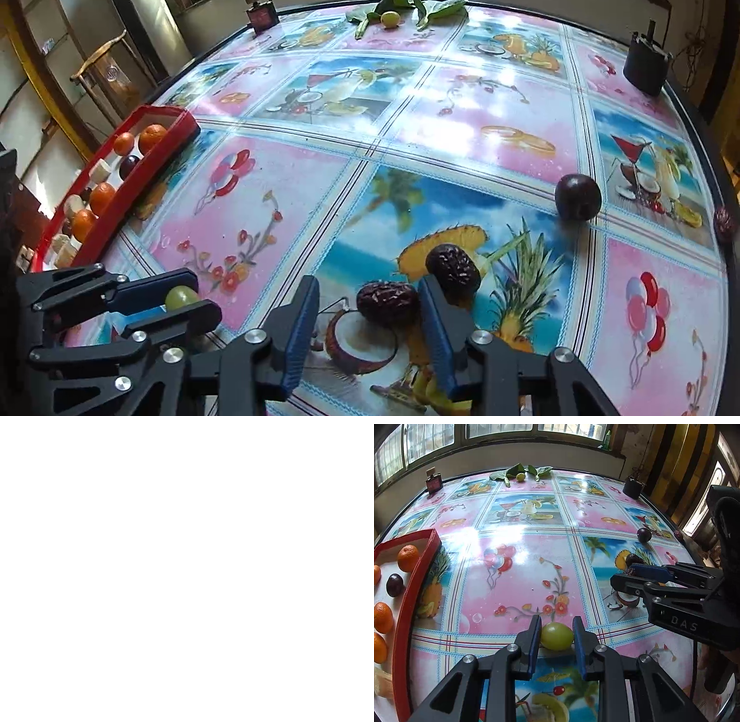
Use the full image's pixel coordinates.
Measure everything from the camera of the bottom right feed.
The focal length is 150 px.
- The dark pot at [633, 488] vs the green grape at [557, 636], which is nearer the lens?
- That would be the green grape.
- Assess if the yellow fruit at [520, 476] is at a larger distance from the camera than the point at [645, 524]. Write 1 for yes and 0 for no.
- 1
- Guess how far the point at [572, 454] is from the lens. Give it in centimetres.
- The camera is 91.1 cm from the point at [572, 454].
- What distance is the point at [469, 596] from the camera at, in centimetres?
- 13.2 cm, roughly.
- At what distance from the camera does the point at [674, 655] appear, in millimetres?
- Close to 115 mm.
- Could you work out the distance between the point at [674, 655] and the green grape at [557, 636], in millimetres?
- I get 149 mm.
